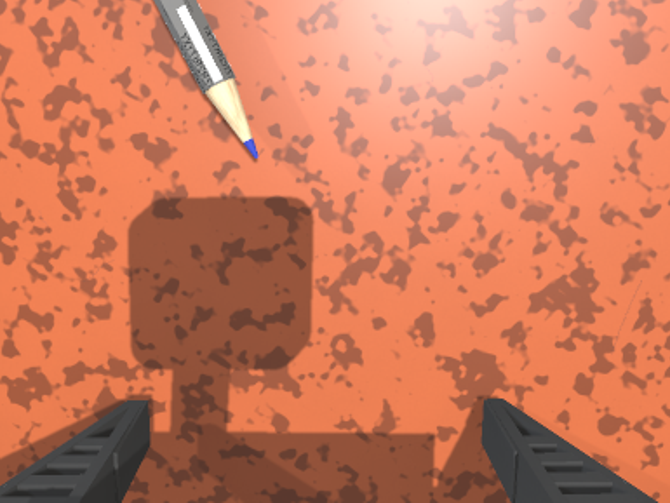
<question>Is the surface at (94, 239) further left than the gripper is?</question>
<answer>yes</answer>
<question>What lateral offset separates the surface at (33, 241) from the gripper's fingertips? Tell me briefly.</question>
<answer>About 2.9 inches to the left.</answer>
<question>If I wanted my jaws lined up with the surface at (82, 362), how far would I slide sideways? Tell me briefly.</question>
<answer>2.5 inches to the left, approximately.</answer>
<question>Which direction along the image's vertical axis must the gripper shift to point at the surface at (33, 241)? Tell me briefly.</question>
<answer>Direction: up.</answer>
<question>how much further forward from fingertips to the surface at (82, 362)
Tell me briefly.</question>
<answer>Something like 0.3 inches.</answer>
